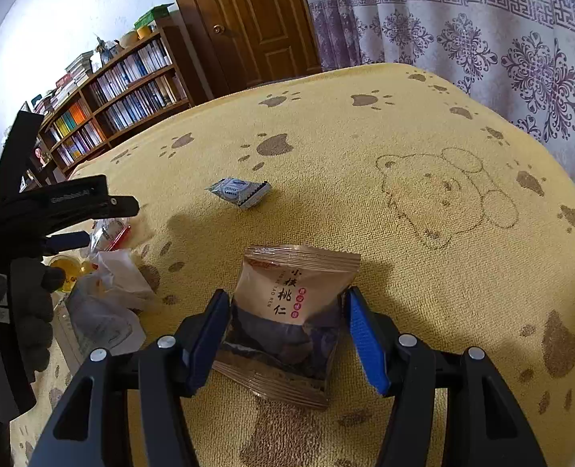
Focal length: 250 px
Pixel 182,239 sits 19cm from the camera.
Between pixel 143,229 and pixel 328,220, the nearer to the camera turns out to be pixel 328,220.
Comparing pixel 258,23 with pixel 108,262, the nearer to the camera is pixel 108,262.
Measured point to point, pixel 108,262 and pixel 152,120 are 185cm apart.
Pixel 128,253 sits 20cm from the camera.
